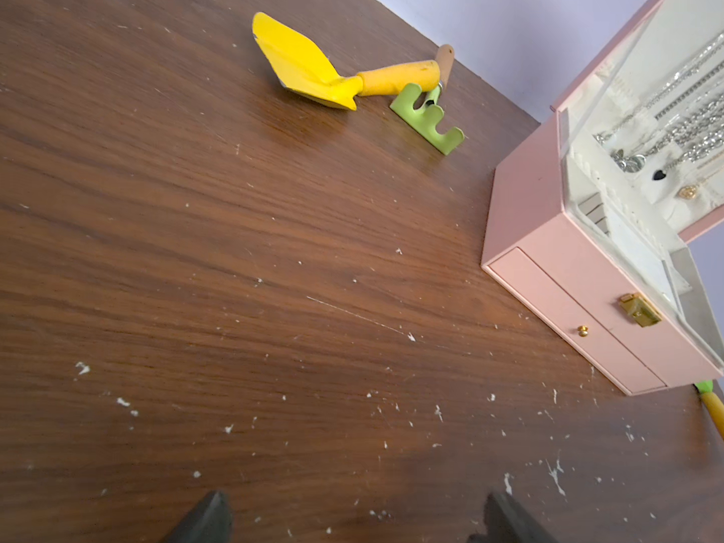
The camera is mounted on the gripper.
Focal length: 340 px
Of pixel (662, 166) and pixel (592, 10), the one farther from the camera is pixel (592, 10).
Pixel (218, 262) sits 177 mm from the camera.
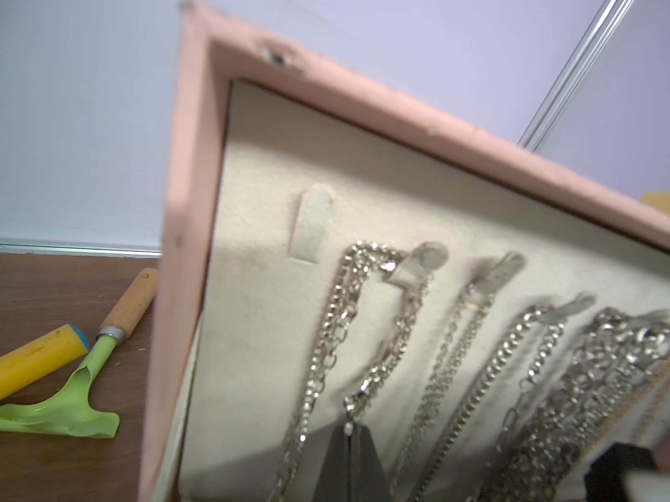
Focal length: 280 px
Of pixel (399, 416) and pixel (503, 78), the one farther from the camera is pixel (503, 78).
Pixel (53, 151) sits 314 mm from the camera.
